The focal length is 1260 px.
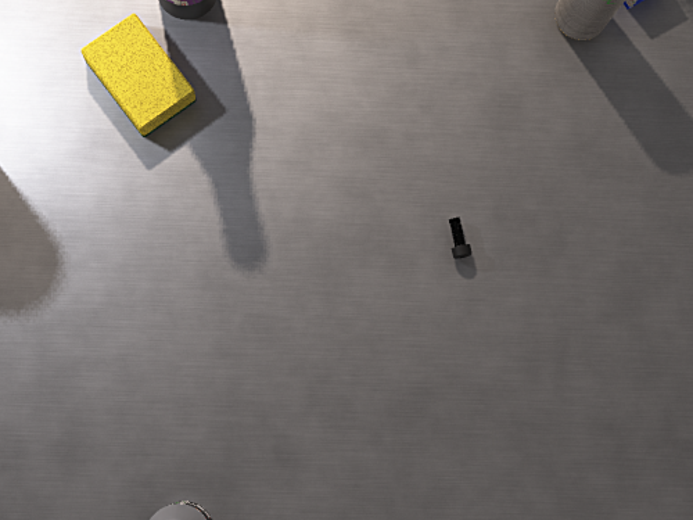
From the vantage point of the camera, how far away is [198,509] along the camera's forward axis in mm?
1087

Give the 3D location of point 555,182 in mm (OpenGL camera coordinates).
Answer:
(204, 76, -1231)

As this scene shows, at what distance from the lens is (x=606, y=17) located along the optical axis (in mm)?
1191

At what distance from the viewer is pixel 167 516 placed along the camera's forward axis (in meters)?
1.05

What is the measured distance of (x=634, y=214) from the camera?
123.0 cm

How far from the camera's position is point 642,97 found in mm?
1250

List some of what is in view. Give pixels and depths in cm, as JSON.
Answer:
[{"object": "sponge", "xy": [139, 75], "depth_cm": 118.9}, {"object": "bolt", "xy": [459, 240], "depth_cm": 120.3}]

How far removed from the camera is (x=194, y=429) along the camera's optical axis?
1172 mm

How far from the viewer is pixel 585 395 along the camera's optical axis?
3.933ft

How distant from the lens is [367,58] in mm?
1239
